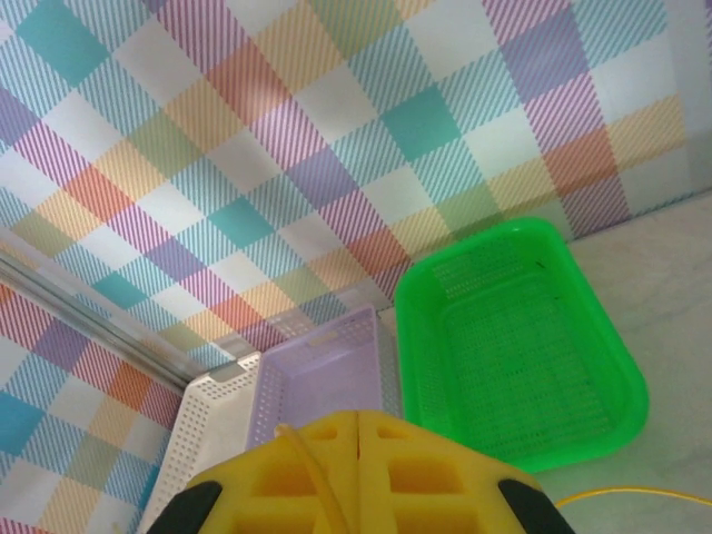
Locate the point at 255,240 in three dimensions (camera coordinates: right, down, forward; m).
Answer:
(-0.173, -0.050, 0.792)

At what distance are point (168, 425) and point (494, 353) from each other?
0.809m

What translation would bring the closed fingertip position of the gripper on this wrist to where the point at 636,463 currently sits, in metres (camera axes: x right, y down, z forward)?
(0.311, 0.177, 0.379)

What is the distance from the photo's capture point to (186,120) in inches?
25.26

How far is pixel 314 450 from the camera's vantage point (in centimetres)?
7.3

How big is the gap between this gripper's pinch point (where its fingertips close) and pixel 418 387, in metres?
0.525

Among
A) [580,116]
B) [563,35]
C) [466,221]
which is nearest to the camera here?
[563,35]

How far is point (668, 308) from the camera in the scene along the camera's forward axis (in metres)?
0.561

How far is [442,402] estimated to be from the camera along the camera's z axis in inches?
24.54

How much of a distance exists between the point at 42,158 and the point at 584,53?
0.815 m

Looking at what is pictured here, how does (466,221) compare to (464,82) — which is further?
(466,221)

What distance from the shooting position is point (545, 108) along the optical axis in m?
0.596

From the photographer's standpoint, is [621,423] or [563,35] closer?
[621,423]

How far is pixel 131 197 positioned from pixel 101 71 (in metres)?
0.210

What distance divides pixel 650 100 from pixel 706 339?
1.040ft

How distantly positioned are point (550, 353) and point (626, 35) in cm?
41.5

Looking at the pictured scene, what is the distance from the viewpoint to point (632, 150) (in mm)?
628

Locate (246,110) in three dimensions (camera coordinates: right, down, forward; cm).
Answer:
(-15.0, -22.7, 62.6)

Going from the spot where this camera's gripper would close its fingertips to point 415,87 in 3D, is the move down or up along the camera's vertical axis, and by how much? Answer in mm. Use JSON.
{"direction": "up", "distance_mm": 280}

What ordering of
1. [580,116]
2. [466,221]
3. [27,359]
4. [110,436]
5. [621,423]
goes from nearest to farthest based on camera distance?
[621,423] < [580,116] < [466,221] < [27,359] < [110,436]

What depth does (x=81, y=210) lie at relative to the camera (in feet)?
2.532

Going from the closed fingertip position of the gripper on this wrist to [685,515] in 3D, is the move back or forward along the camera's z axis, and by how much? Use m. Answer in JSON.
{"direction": "forward", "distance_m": 0.333}

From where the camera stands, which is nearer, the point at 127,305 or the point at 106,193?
the point at 106,193

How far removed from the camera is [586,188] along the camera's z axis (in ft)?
2.214

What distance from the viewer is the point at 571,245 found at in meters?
0.718

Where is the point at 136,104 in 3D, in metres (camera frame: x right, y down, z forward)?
(-0.311, -0.239, 0.629)

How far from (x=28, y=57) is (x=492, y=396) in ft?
2.609
